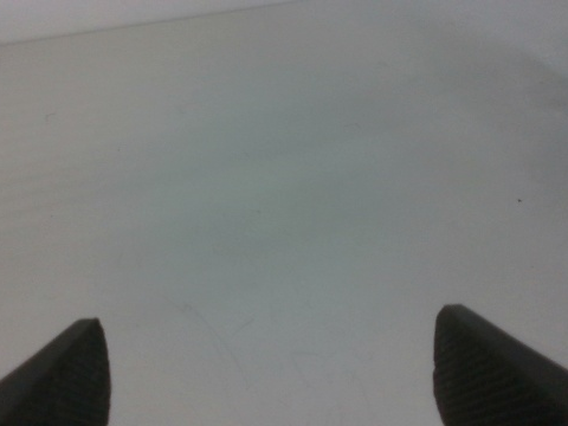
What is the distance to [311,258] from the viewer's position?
1.357 feet

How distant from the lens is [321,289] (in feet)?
1.299

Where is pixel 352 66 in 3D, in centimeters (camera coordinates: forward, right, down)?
(58.8, 7.4, -15.9)

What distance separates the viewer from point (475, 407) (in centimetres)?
10.2

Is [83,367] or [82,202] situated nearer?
[83,367]

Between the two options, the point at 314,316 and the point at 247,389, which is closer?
the point at 247,389

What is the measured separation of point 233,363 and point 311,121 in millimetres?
261

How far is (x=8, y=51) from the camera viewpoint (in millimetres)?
545

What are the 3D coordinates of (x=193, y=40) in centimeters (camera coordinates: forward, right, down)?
(59.3, -10.1, -19.1)

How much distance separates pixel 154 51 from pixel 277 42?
138 millimetres

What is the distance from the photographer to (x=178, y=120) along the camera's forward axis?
50.5 centimetres

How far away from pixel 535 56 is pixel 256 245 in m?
0.424

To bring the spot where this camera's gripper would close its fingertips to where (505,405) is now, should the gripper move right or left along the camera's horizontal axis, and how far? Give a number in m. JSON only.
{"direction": "right", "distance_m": 0.038}

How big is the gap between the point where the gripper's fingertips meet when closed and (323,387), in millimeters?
243

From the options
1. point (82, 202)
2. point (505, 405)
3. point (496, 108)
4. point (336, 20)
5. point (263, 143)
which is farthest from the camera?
point (336, 20)

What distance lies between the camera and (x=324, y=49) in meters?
0.606

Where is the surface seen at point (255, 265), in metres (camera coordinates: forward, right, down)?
(0.404, -0.022, 0.040)

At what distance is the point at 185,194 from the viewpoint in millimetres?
445

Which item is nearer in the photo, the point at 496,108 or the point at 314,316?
the point at 314,316

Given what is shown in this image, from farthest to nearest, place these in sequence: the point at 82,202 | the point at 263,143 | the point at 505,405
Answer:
1. the point at 263,143
2. the point at 82,202
3. the point at 505,405

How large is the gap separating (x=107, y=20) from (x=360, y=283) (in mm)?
389

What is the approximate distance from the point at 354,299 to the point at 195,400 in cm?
13.3

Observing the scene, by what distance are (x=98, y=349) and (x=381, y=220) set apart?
1.173ft

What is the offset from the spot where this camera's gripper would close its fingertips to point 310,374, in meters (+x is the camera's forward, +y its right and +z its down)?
(0.233, 0.019, 0.075)

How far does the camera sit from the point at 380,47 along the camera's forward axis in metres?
0.617

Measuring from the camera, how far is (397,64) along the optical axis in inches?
23.46

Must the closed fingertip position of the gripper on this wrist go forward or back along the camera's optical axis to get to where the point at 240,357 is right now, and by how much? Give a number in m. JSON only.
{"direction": "forward", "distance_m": 0.235}
